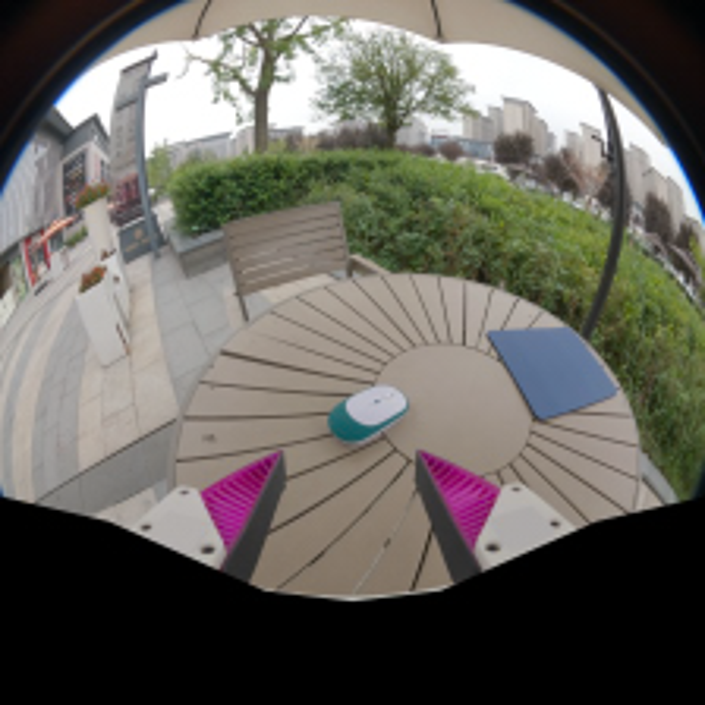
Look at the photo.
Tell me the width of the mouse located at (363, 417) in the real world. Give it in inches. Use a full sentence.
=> The true width of the mouse located at (363, 417) is 2.1 in.
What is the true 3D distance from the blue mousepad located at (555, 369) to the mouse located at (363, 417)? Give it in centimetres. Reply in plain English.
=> Straight-line distance, the blue mousepad located at (555, 369) to the mouse located at (363, 417): 35.3 cm.
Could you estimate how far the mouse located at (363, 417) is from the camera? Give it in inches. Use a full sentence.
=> The range from the camera to the mouse located at (363, 417) is 12.0 in.
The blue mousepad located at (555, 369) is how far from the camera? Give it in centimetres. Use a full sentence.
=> The camera is separated from the blue mousepad located at (555, 369) by 38.3 cm.
